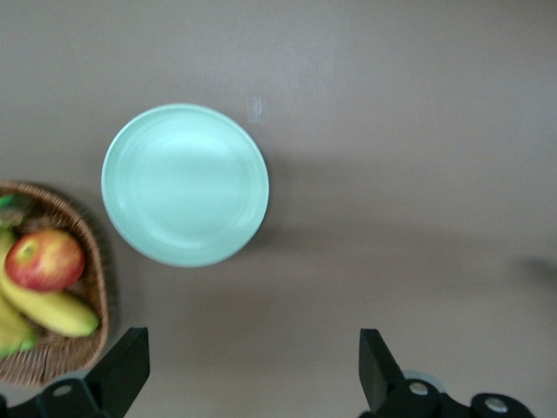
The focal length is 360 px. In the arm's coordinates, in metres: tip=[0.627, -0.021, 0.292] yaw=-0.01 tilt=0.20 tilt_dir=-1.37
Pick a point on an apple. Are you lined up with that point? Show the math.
Apple: at (44, 260)
Going straight down, the gripper lands at: (259, 188)
Error right in the image ≈ -0.241 m
Error up in the image ≈ -0.061 m
Image right, in the arm's axes = (cos(yaw), sin(yaw)) = (cos(-0.01), sin(-0.01)) = (1.000, -0.010)
Image up, in the arm's axes = (-sin(yaw), cos(yaw)) = (0.010, 1.000)
Move = error right * image right + error up * image up = -0.241 * (1.000, -0.010) + (-0.061) * (0.010, 1.000) = (-0.242, -0.059) m
Target = tip + move = (0.627, -0.021) + (-0.242, -0.059) = (0.385, -0.080) m
Length of the move = sqrt((-0.242)^2 + (-0.059)^2) = 0.249 m
Lined up (within 0.02 m)? 0.249 >= 0.02, so no
